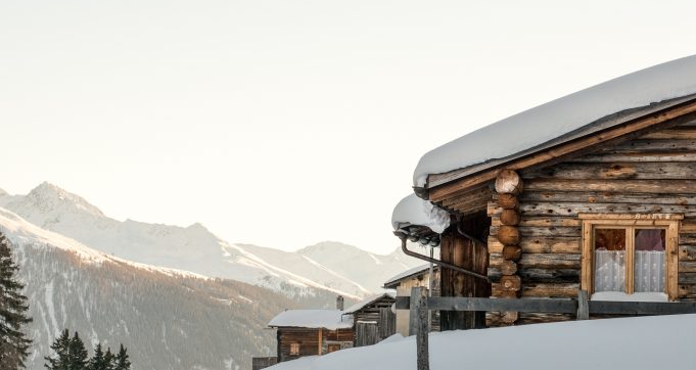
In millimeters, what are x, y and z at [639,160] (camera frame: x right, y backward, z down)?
(4345, -15352, -363)

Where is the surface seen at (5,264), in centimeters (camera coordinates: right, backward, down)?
(-1414, -4474, 332)

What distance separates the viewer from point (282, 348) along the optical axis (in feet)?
211

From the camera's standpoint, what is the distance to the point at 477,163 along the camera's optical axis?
15.5m

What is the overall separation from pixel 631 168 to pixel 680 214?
99 cm

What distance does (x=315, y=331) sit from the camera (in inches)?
2493

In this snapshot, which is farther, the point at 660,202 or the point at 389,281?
the point at 389,281

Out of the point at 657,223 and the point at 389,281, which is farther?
the point at 389,281

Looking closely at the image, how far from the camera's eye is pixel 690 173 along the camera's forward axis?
15.2 metres

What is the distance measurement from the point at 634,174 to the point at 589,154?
73 centimetres

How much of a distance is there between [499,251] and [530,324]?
1.71 metres

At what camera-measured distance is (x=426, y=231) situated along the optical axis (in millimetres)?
20828

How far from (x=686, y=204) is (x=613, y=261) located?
1.35 m

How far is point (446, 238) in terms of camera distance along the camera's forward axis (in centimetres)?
2015

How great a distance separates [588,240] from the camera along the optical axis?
50.2ft

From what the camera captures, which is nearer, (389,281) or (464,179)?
(464,179)

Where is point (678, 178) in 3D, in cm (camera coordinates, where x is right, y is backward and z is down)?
(489, -1518, -10)

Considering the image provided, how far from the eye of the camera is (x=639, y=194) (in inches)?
602

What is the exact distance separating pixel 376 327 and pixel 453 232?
549 centimetres

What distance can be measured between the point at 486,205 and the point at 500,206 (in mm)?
1281

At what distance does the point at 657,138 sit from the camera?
50.4ft
